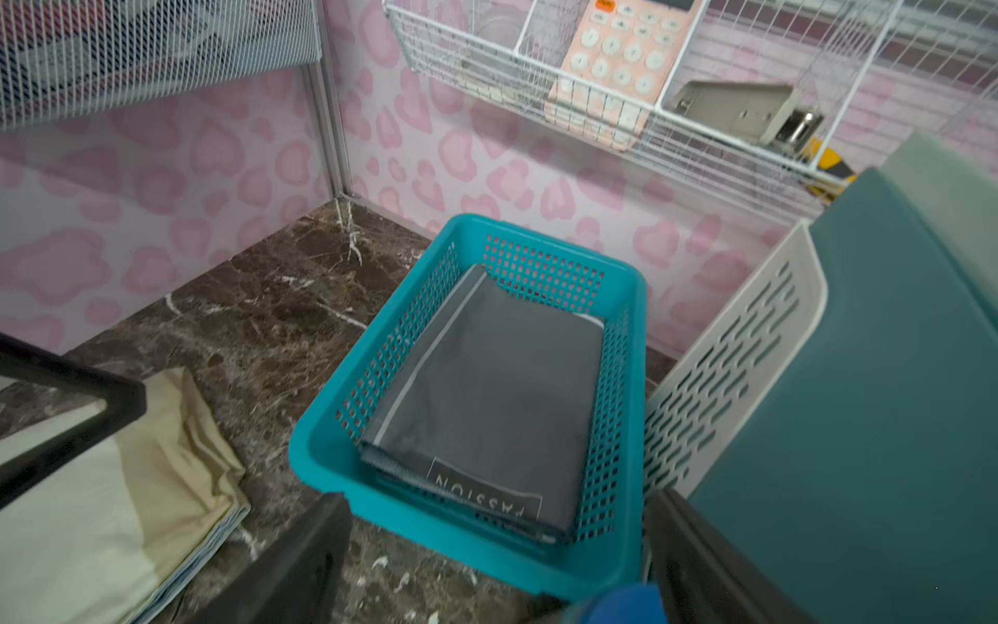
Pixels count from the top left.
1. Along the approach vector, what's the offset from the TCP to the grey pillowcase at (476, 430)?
8.1 inches
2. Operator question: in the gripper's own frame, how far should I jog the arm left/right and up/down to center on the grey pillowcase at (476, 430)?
left: 0.8 inches and down: 6.7 inches
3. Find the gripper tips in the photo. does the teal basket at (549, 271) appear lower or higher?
higher
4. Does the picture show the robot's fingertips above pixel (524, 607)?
yes
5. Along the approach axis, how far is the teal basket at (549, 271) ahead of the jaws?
15.5 inches
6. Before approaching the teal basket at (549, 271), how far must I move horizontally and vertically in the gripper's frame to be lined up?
right: 2.8 inches and down: 3.2 inches
